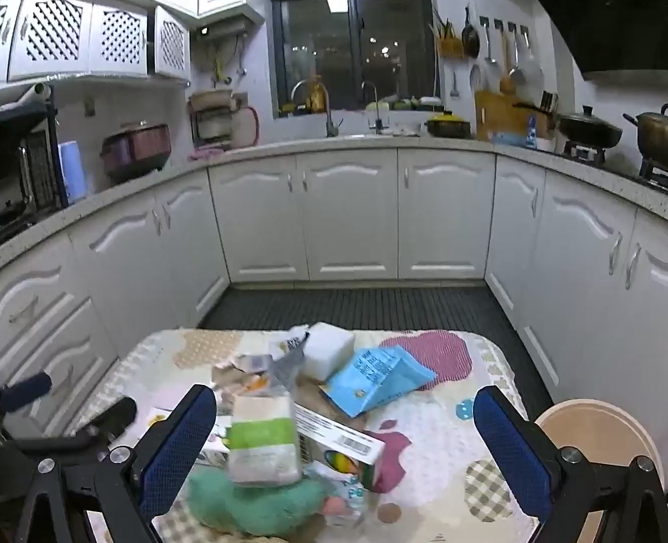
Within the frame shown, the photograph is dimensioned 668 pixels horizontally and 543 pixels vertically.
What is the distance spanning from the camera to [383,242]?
1468 mm

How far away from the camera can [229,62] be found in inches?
63.07

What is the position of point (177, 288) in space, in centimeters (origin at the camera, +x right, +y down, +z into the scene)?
(-67.5, 6.0, 121.2)

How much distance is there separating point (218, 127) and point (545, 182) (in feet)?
5.737

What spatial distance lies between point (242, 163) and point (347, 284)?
80.6cm

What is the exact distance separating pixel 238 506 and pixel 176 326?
1192mm

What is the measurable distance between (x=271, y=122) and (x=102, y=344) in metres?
1.592

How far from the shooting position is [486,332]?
1.248 meters

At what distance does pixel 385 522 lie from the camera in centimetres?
19.5

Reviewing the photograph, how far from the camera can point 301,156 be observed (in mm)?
1340

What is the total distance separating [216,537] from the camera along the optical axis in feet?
0.580

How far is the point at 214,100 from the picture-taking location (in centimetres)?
155.7

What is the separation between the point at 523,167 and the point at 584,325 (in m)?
0.627

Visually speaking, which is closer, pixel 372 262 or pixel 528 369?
pixel 528 369

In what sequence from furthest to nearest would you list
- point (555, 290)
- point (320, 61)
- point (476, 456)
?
1. point (320, 61)
2. point (555, 290)
3. point (476, 456)

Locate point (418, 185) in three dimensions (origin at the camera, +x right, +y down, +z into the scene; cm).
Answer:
(37.8, -39.6, 133.6)

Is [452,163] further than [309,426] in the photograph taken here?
Yes

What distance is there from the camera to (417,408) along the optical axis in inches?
12.53

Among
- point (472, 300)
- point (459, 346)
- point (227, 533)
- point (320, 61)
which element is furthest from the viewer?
point (320, 61)

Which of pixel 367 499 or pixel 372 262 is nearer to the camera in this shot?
pixel 367 499

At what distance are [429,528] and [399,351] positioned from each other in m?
0.222

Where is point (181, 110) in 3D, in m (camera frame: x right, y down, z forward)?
(-0.947, -1.026, 1.579)

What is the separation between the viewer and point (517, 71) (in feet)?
4.044
